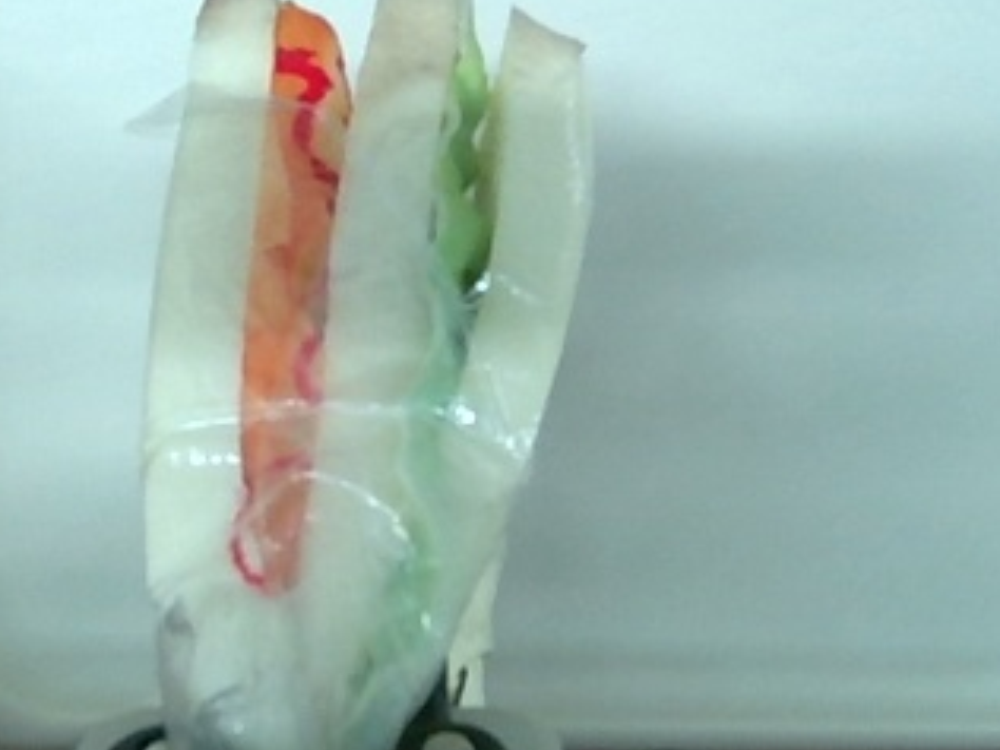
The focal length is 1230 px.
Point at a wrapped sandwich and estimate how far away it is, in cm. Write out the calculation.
Location: (359, 371)
Edge pixels: (142, 469), (510, 511)
Size in the image = sqrt((510 - 142)**2 + (511 - 469)**2) = 370 px
Actual size ~ 3.6 cm
Distance = focal length * actual size / size in the image = 1230 * 3.6 / 370 = 12.0 cm
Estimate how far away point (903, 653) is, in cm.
31.6
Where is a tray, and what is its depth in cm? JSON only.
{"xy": [935, 55], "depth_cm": 28.2}
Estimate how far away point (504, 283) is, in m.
0.13
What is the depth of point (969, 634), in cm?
31.6
